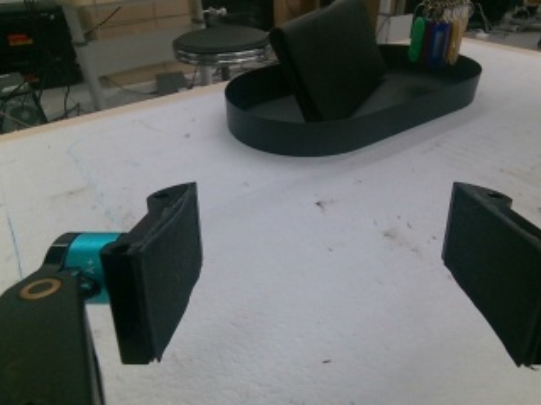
The point at column 511, row 297 and the point at column 401, row 309: which is further from the camera? Return JSON.
=> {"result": "point at column 401, row 309"}
From this vantage point, how far off is the point at column 316, row 210 (inches)? Return JSON.
=> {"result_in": 9.6}
Which is closer: the point at column 97, row 265, the point at column 374, row 93? Return JSON.
=> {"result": "point at column 97, row 265"}
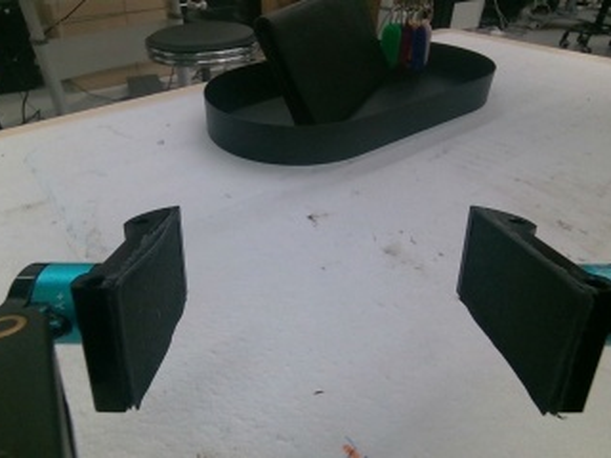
The point at column 428, row 222 and the point at column 581, row 67: which is further from the camera? Return JSON.
=> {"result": "point at column 581, row 67"}
From this vantage point, how far off is the point at column 379, row 264 (inches)? Return JSON.
=> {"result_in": 8.5}
Which is closer: the point at column 243, row 273, the point at column 199, row 140? Return JSON.
=> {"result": "point at column 243, row 273"}
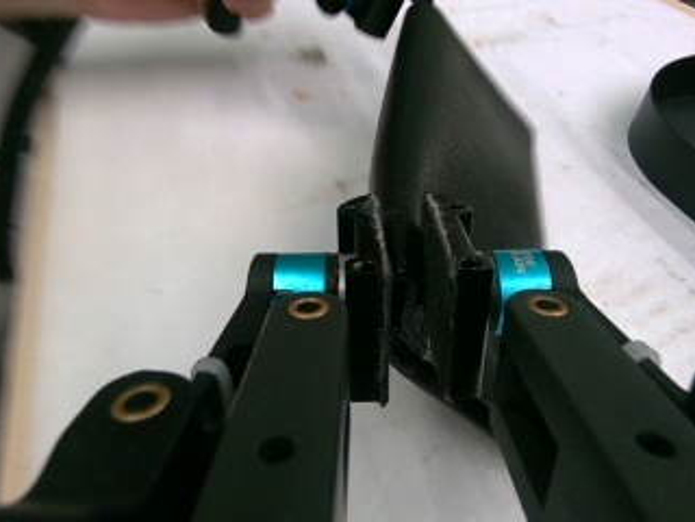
The point at column 337, row 368 and the point at column 309, row 272: which is further from the camera? Return JSON.
=> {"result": "point at column 309, row 272"}
From this vantage point, how far off is the point at column 446, row 344 (inches)? Return JSON.
=> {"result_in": 3.6}
Which is closer: the point at column 146, row 112, the point at column 381, row 455? Return JSON.
=> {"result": "point at column 381, row 455"}
